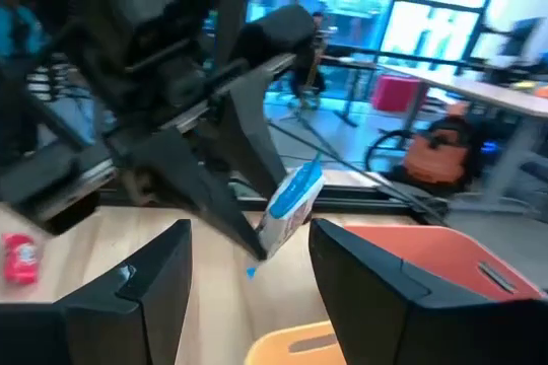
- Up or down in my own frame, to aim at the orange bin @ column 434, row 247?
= down
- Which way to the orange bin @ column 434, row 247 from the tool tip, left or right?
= right
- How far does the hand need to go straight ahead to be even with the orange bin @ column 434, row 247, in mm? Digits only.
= 280
